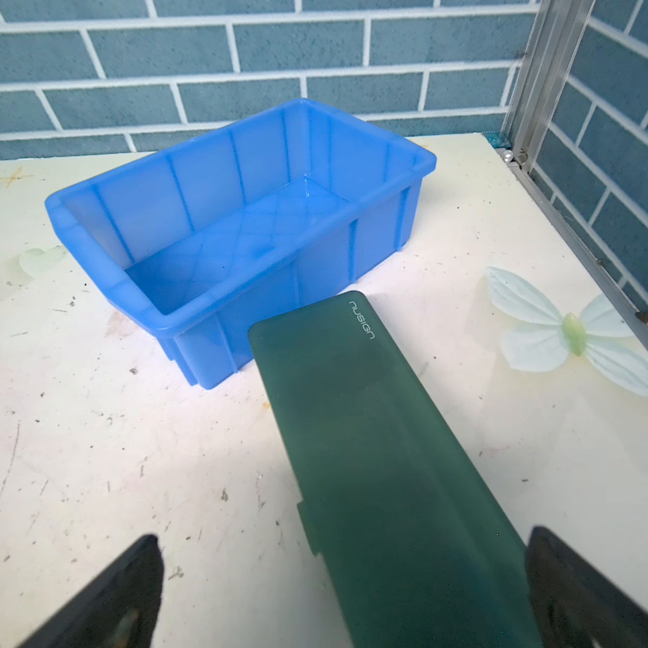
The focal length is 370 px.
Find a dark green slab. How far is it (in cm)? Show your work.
Position in the image: (410, 531)
Edge pixels: (304, 528), (466, 455)
Apparent span = sqrt((466 - 304)^2 + (528 - 455)^2) = 178 px
True span ≈ 7.5 cm
Depth = focal length * true span / apparent span = 370 * 7.5 / 178 = 15.6 cm
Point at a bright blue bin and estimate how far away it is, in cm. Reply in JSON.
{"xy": [237, 226], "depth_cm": 29.0}
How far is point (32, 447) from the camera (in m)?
0.184
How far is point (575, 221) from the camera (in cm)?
37.1
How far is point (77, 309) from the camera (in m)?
0.243
